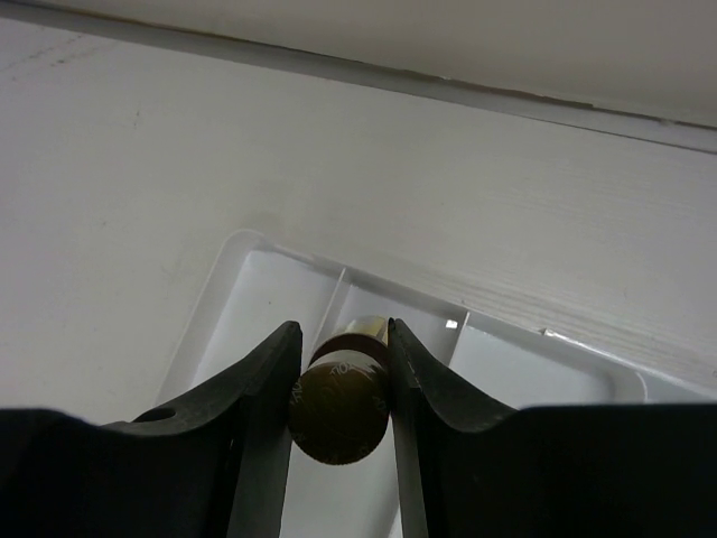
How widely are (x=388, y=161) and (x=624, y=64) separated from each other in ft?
0.542

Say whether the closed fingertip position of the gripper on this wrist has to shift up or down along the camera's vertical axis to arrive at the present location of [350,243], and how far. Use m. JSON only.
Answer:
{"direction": "up", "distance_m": 0.039}

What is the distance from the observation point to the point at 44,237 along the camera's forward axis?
13.66 inches

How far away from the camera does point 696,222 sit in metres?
0.291

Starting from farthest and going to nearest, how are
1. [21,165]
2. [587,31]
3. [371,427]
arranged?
[21,165], [587,31], [371,427]

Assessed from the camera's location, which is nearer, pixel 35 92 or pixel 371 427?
pixel 371 427

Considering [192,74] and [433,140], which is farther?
[192,74]

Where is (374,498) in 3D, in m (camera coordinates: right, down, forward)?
(0.009, 0.140, 0.273)

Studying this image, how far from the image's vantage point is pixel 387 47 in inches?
12.96

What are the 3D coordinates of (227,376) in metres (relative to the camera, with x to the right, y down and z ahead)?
(-0.029, 0.023, 0.096)

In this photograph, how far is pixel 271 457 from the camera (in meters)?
0.102

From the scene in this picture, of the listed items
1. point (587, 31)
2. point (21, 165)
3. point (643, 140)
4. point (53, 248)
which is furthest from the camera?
point (21, 165)

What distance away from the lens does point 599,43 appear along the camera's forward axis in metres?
0.272

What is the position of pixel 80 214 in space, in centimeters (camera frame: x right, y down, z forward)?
(-22.3, -4.6, 34.8)

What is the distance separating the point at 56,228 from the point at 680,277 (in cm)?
45.5

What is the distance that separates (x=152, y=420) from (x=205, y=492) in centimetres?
1.5

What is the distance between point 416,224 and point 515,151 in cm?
9.0

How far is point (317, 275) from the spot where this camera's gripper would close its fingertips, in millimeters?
164

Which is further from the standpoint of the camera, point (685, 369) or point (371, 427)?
point (685, 369)

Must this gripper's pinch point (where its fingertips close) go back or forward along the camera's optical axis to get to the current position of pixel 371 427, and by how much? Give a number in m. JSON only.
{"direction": "back", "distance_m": 0.036}

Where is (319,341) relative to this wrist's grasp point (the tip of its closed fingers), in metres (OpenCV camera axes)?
(-0.022, 0.027, 0.145)

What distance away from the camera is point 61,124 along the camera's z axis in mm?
372

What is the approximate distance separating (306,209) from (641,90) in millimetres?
245

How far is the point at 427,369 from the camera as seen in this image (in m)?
0.098

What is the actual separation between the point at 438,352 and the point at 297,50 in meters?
0.268

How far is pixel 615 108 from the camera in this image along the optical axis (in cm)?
32.1

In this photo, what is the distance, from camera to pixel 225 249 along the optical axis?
324mm
